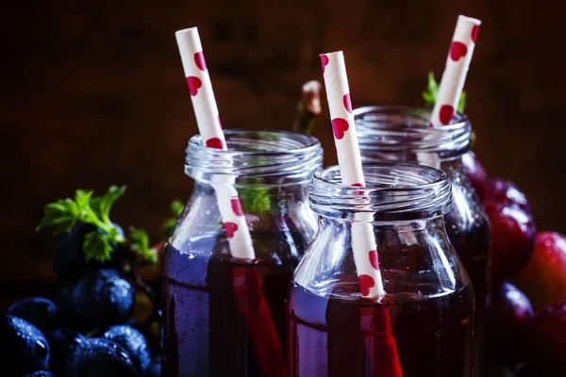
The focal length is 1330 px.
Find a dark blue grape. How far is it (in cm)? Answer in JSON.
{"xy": [76, 256], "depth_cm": 46.8}
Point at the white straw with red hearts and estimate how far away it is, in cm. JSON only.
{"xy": [352, 173], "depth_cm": 37.9}
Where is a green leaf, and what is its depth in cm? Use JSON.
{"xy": [60, 216], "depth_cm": 47.0}
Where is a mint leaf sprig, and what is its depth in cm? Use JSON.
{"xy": [100, 221], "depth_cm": 47.4}
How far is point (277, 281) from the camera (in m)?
0.412
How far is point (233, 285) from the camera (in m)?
0.412
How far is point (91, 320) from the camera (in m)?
0.457
